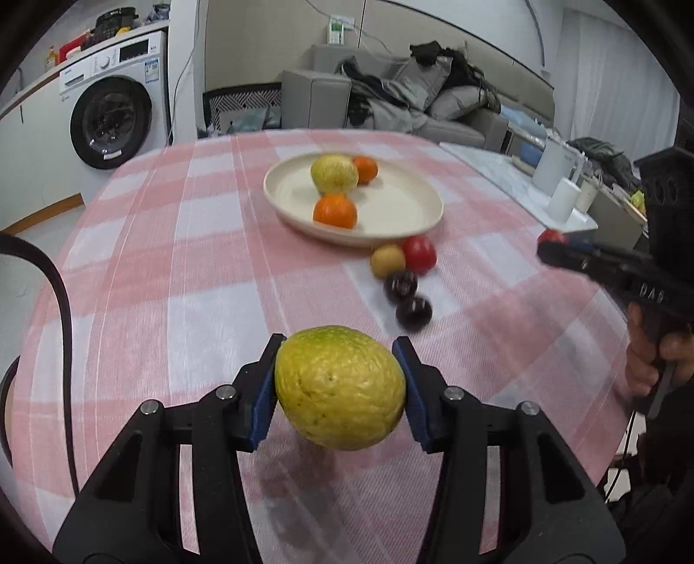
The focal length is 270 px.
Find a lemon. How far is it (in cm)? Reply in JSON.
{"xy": [338, 382], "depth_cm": 7.9}
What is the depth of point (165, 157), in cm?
37.1
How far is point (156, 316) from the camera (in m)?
0.162
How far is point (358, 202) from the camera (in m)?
0.295
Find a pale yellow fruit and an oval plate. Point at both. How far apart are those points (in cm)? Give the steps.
Pale yellow fruit: pixel (333, 173), depth ≈ 26.9 cm
Oval plate: pixel (398, 206), depth ≈ 30.2 cm
Difference across the image ≈ 8.0 cm
Depth difference = 30.2 − 26.9 = 3.3 cm
Distance = √(difference across the image² + depth difference²) = √(8.0² + 3.3²) = 8.7 cm
